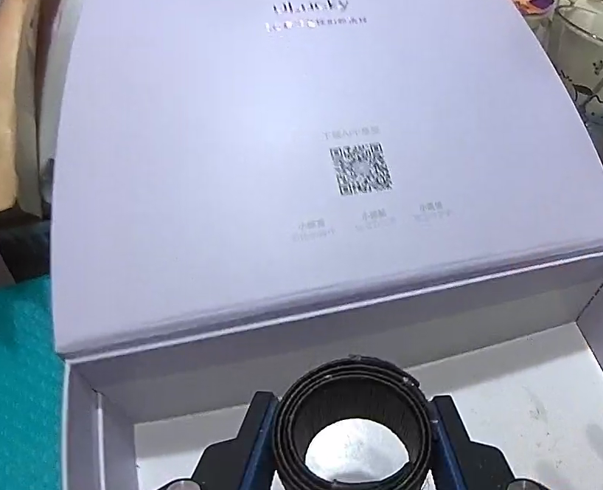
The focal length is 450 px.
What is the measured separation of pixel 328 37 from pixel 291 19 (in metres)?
0.019

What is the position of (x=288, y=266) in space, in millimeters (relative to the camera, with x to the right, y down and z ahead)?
(-4, 7, 141)

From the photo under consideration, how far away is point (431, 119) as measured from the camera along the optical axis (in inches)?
6.45

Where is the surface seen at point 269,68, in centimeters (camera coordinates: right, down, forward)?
(-1.4, -7.0, 17.0)

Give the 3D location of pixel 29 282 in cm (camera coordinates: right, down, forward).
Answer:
(-14.3, 1.6, 20.7)

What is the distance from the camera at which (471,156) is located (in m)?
0.159

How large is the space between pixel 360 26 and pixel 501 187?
0.092 meters

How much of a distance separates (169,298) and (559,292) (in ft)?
0.493

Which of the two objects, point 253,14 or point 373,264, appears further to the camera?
point 253,14

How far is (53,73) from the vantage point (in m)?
0.202

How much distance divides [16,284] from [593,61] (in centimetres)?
36.3

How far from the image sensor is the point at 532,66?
181 mm

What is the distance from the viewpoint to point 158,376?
144 millimetres

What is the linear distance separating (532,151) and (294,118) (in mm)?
95

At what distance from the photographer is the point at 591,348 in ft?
0.591

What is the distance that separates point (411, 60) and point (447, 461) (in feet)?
0.506

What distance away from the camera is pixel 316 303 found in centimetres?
13.8

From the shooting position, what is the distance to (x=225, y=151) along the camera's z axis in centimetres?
15.5

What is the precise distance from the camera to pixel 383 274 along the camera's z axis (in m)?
0.141

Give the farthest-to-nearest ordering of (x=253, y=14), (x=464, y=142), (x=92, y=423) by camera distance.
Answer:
(x=253, y=14) > (x=464, y=142) > (x=92, y=423)

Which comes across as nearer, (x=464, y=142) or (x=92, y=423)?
(x=92, y=423)

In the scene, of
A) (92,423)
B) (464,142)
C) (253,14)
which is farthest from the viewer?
(253,14)
